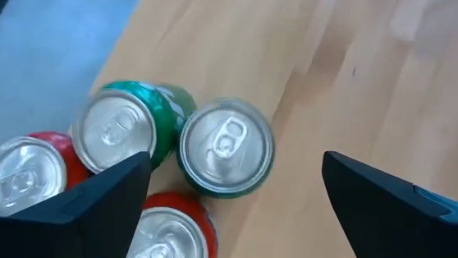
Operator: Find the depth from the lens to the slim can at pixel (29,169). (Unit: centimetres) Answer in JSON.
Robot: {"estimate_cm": 16}
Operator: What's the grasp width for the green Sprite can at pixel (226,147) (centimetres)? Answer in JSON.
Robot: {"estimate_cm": 6}
